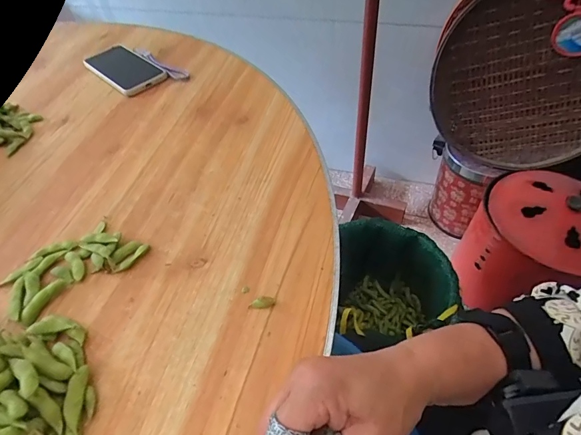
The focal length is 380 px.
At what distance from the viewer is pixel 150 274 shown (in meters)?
0.379

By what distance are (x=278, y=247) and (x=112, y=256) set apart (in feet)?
0.557

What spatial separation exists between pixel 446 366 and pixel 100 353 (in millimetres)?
277

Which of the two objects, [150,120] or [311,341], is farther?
[150,120]

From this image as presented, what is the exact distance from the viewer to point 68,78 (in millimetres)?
664

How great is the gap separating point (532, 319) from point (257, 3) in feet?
4.700

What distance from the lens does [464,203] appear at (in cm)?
121.9

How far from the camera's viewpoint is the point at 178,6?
1.673 meters

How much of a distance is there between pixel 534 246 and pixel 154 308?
86.6 cm

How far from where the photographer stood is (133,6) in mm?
1786

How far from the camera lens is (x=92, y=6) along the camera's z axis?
1907 mm

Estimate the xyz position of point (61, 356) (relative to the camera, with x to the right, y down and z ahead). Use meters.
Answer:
(-0.191, 0.116, 0.319)

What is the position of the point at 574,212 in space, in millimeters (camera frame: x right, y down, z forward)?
(679, -12, 916)

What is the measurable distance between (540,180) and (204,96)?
91.6cm

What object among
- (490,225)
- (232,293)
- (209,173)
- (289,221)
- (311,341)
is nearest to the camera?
(311,341)

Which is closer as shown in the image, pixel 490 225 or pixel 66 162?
pixel 66 162

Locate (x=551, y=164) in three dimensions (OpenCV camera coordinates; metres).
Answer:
(0.742, -0.151, 1.088)

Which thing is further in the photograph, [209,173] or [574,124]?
[574,124]

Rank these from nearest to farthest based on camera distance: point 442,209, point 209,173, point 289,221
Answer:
1. point 289,221
2. point 209,173
3. point 442,209

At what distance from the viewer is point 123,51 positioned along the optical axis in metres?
0.680

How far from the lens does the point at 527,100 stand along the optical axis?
1.085m

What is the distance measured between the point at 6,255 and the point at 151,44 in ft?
1.541

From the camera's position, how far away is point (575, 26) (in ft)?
3.348
